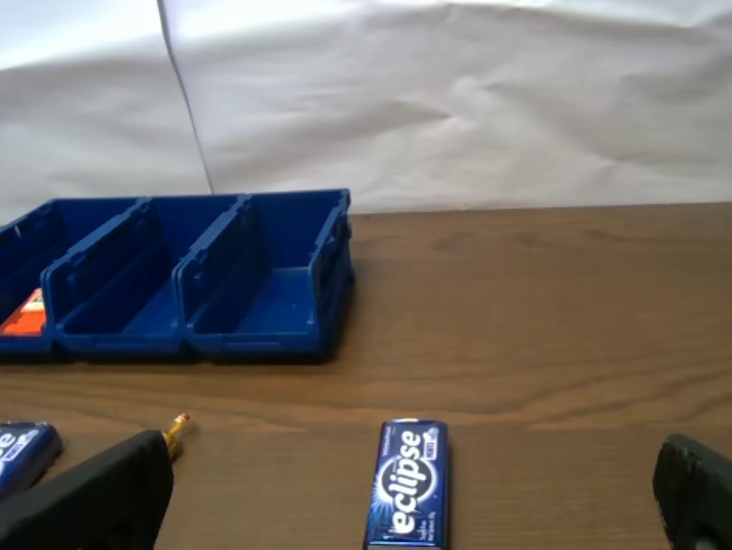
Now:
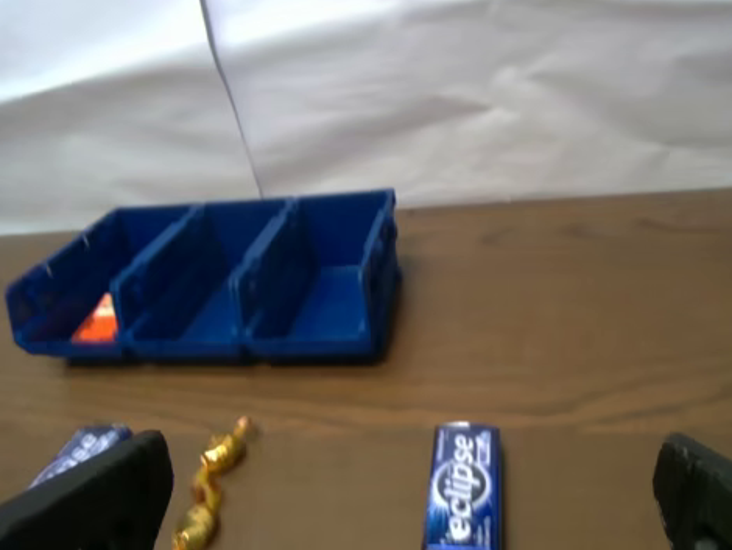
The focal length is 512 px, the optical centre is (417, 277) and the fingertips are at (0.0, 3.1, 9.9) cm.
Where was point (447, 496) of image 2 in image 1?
[392, 491]
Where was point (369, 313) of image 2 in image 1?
[319, 309]
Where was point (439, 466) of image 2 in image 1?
[385, 462]
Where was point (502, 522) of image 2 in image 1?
[447, 517]
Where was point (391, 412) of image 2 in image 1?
[338, 410]
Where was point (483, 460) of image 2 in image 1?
[430, 455]
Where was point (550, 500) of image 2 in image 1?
[497, 496]
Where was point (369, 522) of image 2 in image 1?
[310, 521]
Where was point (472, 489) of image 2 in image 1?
[418, 484]
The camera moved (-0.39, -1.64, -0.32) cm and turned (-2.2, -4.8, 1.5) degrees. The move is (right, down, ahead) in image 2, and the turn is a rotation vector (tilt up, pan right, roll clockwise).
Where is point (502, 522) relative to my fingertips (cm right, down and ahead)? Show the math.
Match in image 1: (447, 517)
Lens distortion: small
Corrected for the turn = (447, 517) rotated by (2.2, 4.8, -1.5) degrees = (495, 494)
Disparity in y = 494 − 522 = -28 px
Pixels from centre = 494 − 277 = 217 px
Depth = (focal length × move down − pixels from centre × move ahead) ÷ disparity = (512 × (-1.64) − 217 × (-0.32)) ÷ (-28) = (-839.68 − (-69.44)) ÷ (-28) = -770.24 ÷ (-28) = 27.5 cm
Right of the camera = (x − centre x) × depth ÷ focal length = (502 − 417) × 27.5 ÷ 512 = 4.6 cm
Down from the camera = (y − centre y) × depth ÷ focal length = (522 − 277) × 27.5 ÷ 512 = 13.2 cm
Offset = (right, down, depth) − fingertips = (4.6, 13.2, 27.5) − (0.0, 3.1, 9.9) = (4.6, 10.1, 17.6) cm
Would closing now pinch that exact spot? no
